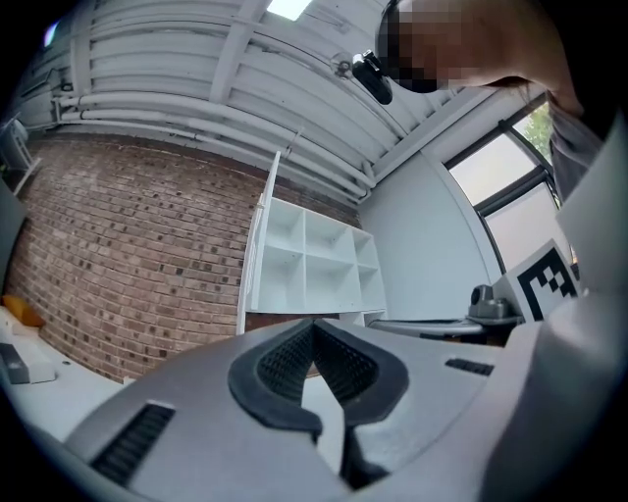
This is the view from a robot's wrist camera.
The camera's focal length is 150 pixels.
[INFO] range to the point at (x=366, y=259) (m): 1.3
[INFO] the point at (x=377, y=301) z-depth (m): 1.1
[INFO] camera range to the point at (x=416, y=204) (m): 1.3
[INFO] the point at (x=383, y=275) to the point at (x=360, y=193) straight line (m): 1.0
[INFO] the point at (x=180, y=191) range from camera (m): 0.8
[INFO] the point at (x=360, y=193) vs the point at (x=299, y=260) nearer camera: point at (x=299, y=260)
[INFO] camera depth of the point at (x=383, y=275) (m): 1.5
